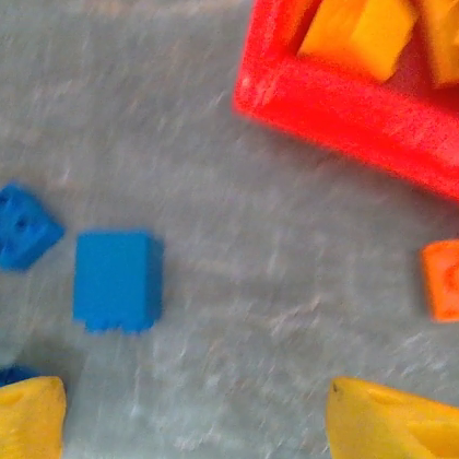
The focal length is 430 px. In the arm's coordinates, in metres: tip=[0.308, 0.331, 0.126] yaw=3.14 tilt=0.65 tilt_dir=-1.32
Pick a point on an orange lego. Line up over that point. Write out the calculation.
Orange lego: pixel (359, 33)
Spot straight below the gripper: (238, 352)
Gap right in the image ≈ 0.057 m
Gap up in the image ≈ 0.134 m
Image right, in the arm's axes = (cos(yaw), sin(yaw)) = (cos(3.14), sin(3.14)) = (-1.000, 0.002)
Image up, in the arm's axes = (-sin(yaw), cos(yaw)) = (-0.002, -1.000)
Move = gap right × image right + gap up × image up = 0.057 × (-1.000, 0.002) + 0.134 × (-0.002, -1.000) = (-0.057, -0.134) m
Target = tip + move = (0.308, 0.331) + (-0.057, -0.134) = (0.251, 0.197) m
Length of the move = √((-0.057)² + (-0.134)²) = 0.146 m
Lined up to begin with (within 0.02 m)? 0.146 ≥ 0.02, so no
